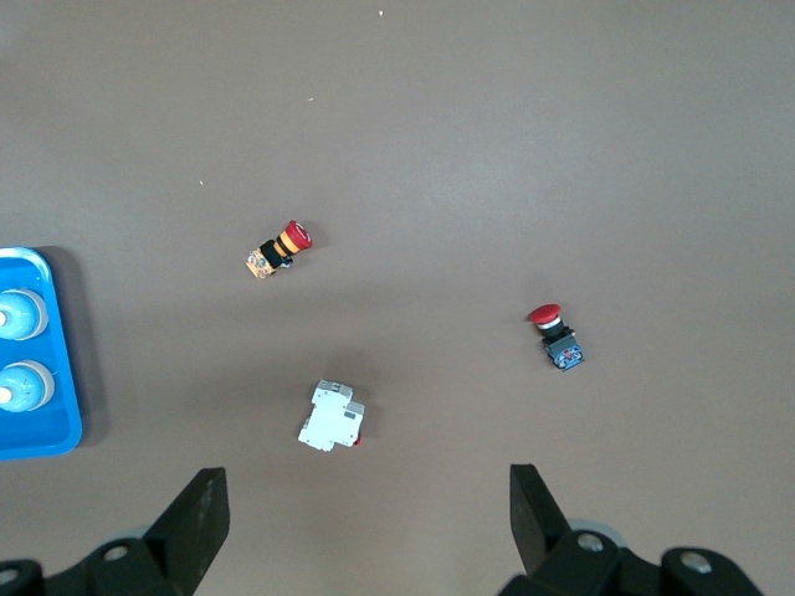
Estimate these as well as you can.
What's the grasp width for the white moulded circuit breaker?
Close to 5.9 centimeters.
